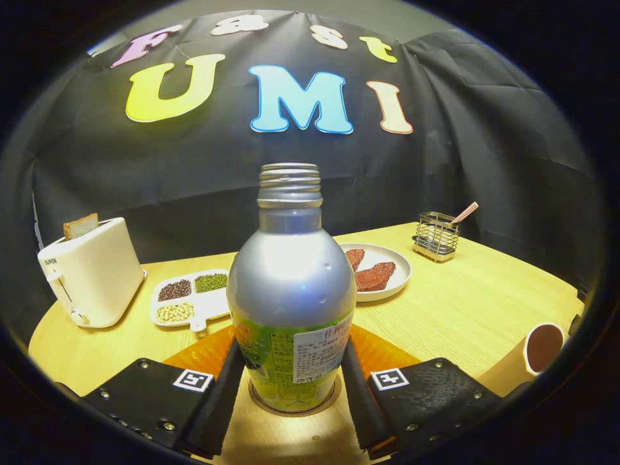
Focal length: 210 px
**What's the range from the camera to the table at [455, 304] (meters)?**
That's 0.269 m.

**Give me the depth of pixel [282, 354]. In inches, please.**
Maybe 3.2 in.

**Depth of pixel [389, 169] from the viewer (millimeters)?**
Close to 741 mm.

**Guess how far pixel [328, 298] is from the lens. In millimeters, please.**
80 mm.

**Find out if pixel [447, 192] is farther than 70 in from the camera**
no

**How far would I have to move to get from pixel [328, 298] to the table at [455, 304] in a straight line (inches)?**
Somewhere around 12.5 in.

